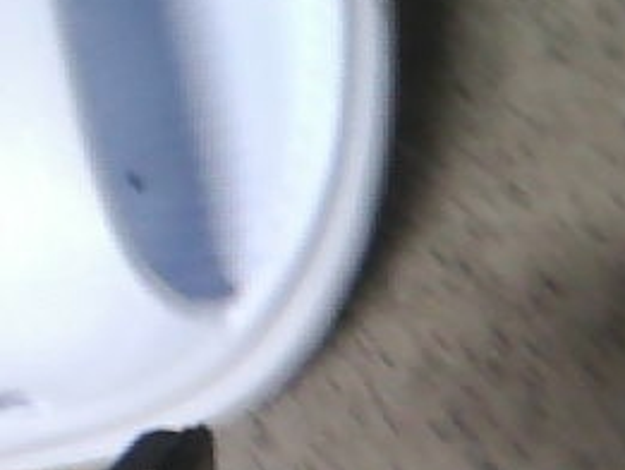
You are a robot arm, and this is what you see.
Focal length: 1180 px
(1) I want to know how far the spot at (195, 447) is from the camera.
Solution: 11.1 centimeters.
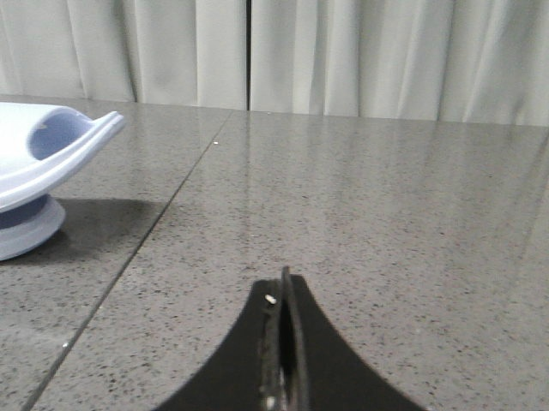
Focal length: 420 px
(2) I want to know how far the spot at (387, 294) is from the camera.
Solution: 27.4 centimeters.
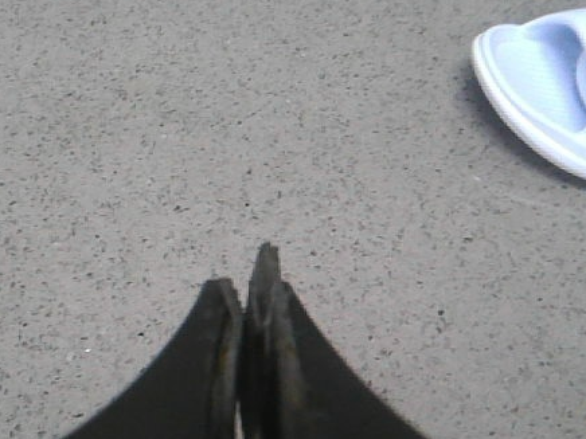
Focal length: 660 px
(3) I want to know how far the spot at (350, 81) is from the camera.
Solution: 36.7 centimeters.
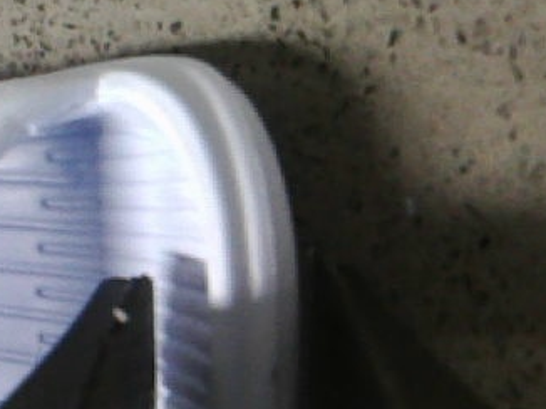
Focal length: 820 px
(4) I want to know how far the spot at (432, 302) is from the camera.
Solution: 13.2 centimeters.
